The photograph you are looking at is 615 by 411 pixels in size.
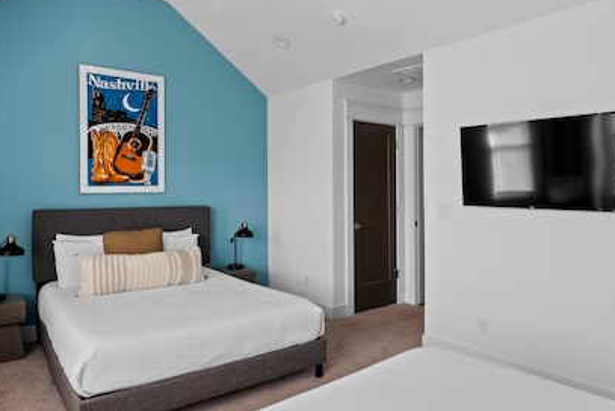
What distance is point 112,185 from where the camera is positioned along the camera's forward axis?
14.7 ft

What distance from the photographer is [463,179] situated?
3530mm

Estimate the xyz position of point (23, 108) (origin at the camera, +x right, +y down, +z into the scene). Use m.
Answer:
(-2.43, -0.84, 4.06)

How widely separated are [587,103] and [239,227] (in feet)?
11.8

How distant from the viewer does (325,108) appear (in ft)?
15.6

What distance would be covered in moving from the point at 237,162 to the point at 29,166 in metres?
2.02

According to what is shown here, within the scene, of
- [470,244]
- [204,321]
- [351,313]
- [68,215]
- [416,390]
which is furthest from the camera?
[351,313]

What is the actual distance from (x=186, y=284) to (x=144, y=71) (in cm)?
218

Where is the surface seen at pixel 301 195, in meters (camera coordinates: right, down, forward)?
(-0.06, -0.11, 5.11)

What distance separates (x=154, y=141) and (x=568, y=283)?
374 cm

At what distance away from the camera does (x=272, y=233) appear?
5.54 m

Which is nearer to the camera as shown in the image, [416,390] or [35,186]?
[416,390]

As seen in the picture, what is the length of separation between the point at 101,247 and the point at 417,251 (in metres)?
3.31

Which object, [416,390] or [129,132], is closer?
[416,390]

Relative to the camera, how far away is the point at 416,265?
548 cm

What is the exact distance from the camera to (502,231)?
3.33m

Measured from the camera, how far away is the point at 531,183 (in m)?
3.13

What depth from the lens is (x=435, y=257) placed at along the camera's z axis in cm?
378

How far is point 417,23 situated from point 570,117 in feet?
4.24

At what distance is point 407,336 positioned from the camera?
14.2 feet

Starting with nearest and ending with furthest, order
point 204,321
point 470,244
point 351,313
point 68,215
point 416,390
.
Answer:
point 416,390
point 204,321
point 470,244
point 68,215
point 351,313

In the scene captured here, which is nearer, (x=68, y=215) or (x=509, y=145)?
(x=509, y=145)

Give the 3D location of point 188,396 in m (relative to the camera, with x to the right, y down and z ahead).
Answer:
(-0.68, 1.09, 2.75)
